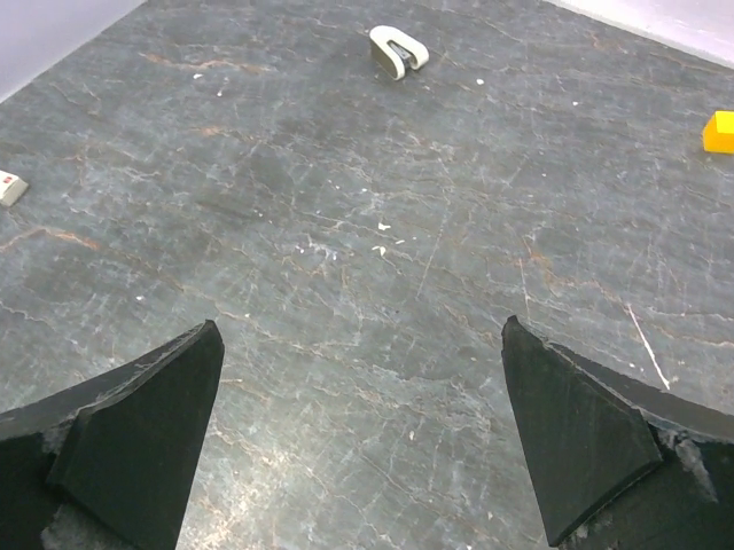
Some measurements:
Next, the distance between the point at 648,494 and the point at 498,358. [cm] Reply in plain English.
Looks like 31.1 cm.
Along the viewing direction, how far away is the point at 470,347, in cm? Reply in plain English.
Close to 38.4 cm.
Distance, the point at 586,488 to the point at 354,265, in cm? Reply in plain English.
Around 34.5 cm, point to point.
Estimate the camera's range to the point at 586,488. [cm] Reply in plain English.
About 9.4 cm from the camera.
The point at 470,347 is how far from the point at 291,351, in cm? Reply in plain English.
That's roughly 14.2 cm.
how about the point at 354,265, is it farther than 60 cm from the camera
No
What distance separates the point at 498,358 from the camera, in cm? Reply in plain English.
It's roughly 37.7 cm from the lens.
